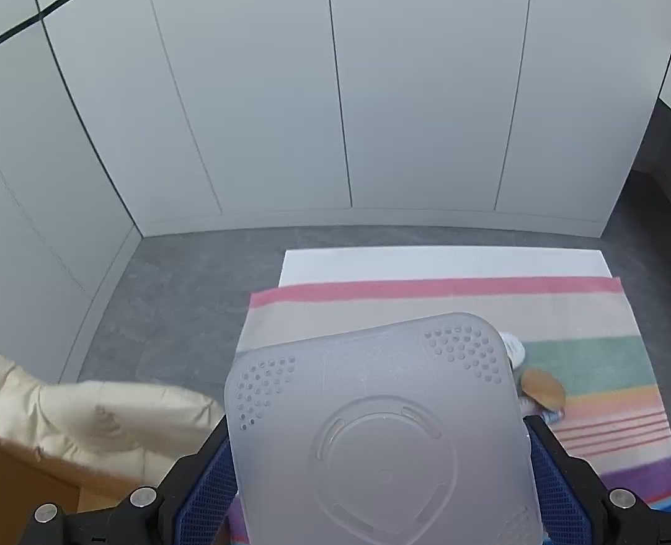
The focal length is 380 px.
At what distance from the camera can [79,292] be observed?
1108 mm

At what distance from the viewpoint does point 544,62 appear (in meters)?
0.764

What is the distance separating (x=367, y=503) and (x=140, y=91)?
1249mm

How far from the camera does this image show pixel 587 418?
37.6cm

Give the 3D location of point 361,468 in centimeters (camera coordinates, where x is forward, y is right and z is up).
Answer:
(8.9, 0.6, -5.0)

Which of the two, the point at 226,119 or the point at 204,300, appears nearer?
the point at 226,119

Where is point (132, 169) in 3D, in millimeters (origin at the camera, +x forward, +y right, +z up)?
(1210, -738, 387)

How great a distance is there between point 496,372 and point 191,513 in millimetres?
87

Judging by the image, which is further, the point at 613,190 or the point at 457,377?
the point at 613,190

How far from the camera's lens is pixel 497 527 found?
7.8 cm

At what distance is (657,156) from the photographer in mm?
1339

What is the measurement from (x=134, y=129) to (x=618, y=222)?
70.77 inches

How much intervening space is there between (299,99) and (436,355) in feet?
3.357

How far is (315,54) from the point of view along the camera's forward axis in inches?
34.27

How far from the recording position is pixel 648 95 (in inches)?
28.26

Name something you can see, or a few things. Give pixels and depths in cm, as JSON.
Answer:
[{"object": "frosted tub", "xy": [384, 464], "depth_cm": 8.8}]

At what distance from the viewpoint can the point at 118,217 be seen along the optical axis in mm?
1316

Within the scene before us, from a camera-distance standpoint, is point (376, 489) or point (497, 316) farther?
point (497, 316)
